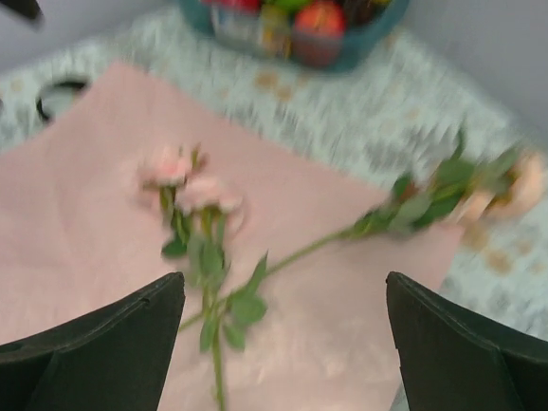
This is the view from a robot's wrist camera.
Which way must you shift to be aligned with the peach bloom at (526,192): left or right?
=> right
What's the forward offset of the paper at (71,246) from the fingertips along the tool axis, in cm?
=> 18.2
Looking down the gripper's axis, how far ahead of the tips is the peach bloom at (526,192), in cm?
=> 19.3
